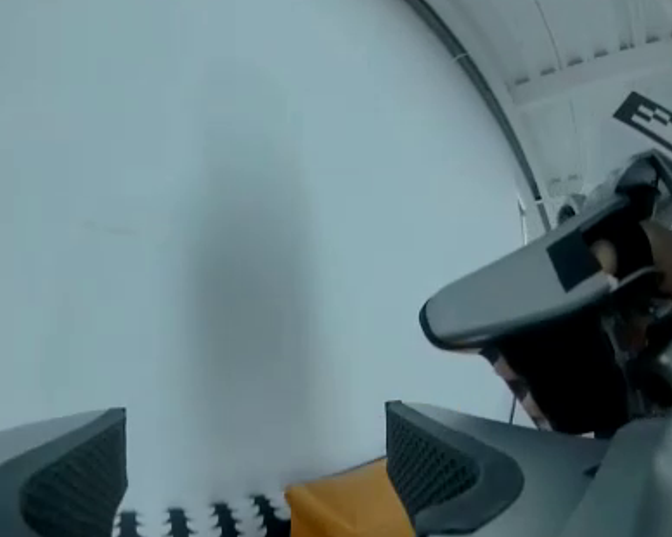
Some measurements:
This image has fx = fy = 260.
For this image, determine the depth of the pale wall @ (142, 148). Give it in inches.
~10.4 in
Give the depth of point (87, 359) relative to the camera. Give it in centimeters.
~18.8 cm
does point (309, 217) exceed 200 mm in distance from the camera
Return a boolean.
true
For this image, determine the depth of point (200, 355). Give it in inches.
~11.2 in
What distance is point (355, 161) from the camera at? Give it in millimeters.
~576 mm
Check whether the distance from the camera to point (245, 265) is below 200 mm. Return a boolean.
false
